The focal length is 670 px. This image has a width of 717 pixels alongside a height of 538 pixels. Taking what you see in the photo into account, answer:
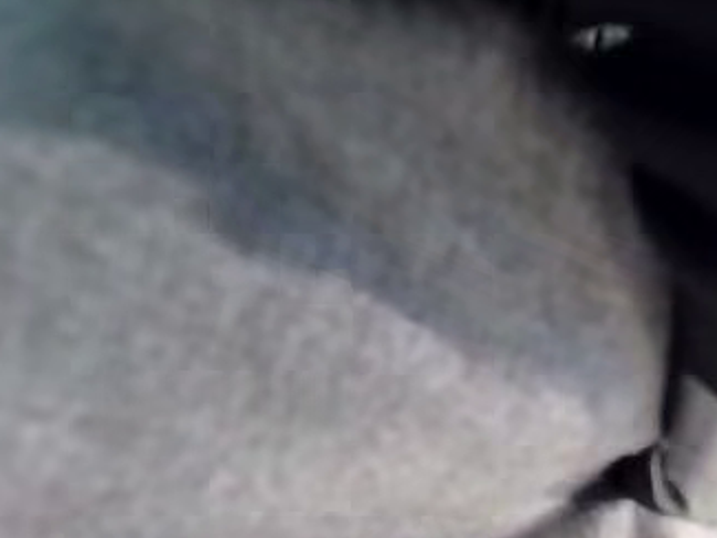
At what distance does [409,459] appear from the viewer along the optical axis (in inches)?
3.32

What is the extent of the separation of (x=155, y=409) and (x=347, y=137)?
0.118 feet

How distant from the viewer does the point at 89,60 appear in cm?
7.4

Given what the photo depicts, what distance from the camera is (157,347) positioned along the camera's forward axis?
0.077 m

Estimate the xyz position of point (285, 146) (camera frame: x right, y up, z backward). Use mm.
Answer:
(-7, 13, -76)

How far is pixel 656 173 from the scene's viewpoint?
62mm

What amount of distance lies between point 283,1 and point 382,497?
5.8 cm

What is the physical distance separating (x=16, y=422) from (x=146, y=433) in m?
0.012

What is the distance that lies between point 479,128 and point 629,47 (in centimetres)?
2.0

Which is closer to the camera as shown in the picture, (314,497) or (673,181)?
(673,181)

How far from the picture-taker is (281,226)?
0.076 m

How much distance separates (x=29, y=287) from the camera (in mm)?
78

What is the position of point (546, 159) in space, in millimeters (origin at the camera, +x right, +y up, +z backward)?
(21, 12, -74)

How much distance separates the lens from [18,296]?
0.078 m

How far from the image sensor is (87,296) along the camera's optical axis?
7.7cm

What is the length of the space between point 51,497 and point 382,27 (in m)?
0.061

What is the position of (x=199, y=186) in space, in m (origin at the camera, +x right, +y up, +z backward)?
(-0.015, 0.008, -0.075)

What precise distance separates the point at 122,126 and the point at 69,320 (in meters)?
0.020

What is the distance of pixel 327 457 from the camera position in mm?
84
